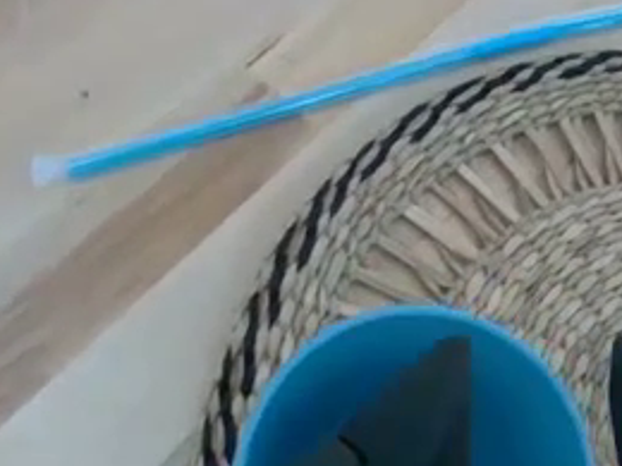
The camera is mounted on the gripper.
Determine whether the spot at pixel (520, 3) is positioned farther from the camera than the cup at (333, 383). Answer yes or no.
yes

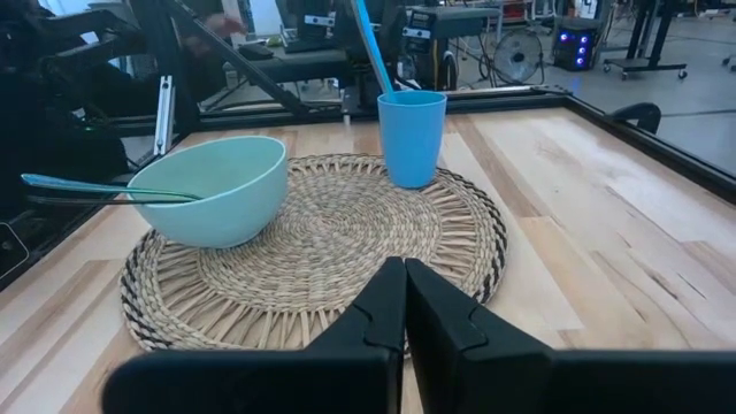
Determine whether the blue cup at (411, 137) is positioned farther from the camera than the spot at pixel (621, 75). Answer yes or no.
no

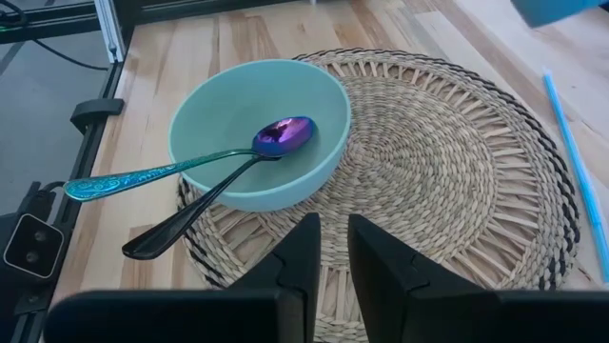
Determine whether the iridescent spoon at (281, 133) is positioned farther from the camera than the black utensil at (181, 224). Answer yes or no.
yes

